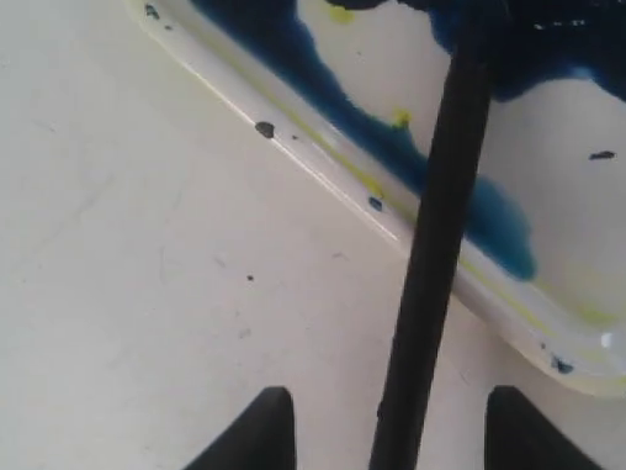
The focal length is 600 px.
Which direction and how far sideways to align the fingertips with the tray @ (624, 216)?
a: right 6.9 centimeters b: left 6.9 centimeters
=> a
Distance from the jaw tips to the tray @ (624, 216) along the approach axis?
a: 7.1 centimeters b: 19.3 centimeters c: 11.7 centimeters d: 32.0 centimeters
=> a
